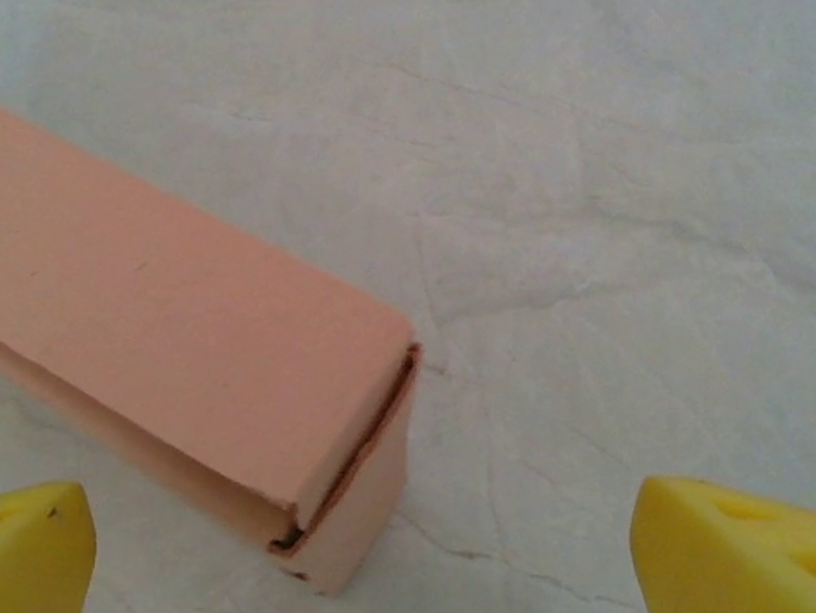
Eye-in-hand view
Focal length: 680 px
Prompt: What forward advance puts the fingertips level with the salmon-orange thin-card paper box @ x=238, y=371 (mm)? A rough figure will do. Number only.
Response: 24

Prompt: Tell me if the tool tip is pointed at the salmon-orange thin-card paper box with no more than 10 millimeters of miss. Reply YES or NO.
Response: NO.

